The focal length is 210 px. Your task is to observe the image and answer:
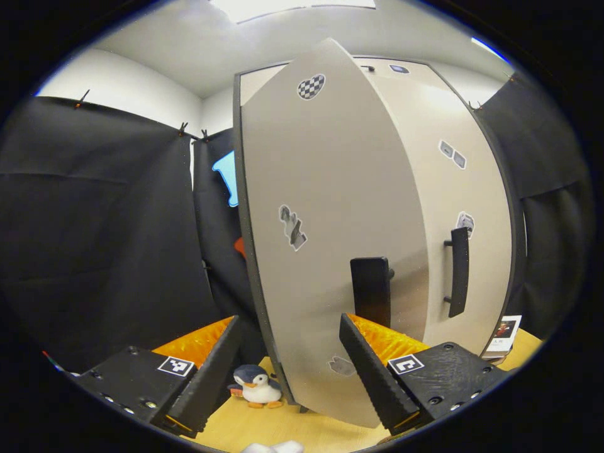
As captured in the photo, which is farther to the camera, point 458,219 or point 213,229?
point 213,229

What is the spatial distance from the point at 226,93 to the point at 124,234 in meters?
1.489

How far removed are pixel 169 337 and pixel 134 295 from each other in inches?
9.67

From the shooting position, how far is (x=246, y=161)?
0.319 meters

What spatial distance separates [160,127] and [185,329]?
1040 mm

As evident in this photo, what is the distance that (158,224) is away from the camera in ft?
2.184

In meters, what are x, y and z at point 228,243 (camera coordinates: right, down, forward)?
(-0.352, 0.089, 0.923)

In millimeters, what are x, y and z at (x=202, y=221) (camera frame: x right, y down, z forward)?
(-479, -28, 897)

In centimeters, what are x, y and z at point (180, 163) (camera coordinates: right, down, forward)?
(-57.8, -35.0, 81.0)

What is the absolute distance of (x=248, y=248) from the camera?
306mm

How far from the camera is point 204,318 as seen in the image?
2.542 ft

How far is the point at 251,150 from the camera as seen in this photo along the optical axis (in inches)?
12.33

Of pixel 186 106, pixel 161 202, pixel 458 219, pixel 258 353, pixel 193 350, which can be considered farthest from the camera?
pixel 186 106

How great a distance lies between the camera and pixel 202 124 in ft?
4.256

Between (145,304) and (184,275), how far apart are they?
242 mm

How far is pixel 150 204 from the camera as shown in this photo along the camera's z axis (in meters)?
0.637

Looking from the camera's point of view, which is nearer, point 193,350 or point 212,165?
point 193,350

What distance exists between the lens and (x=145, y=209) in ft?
2.003

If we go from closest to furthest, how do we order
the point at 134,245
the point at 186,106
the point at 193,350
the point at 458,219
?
the point at 193,350
the point at 458,219
the point at 134,245
the point at 186,106

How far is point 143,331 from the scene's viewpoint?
1.549ft

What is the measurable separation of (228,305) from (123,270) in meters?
0.557

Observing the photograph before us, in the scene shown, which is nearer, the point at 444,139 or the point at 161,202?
the point at 444,139
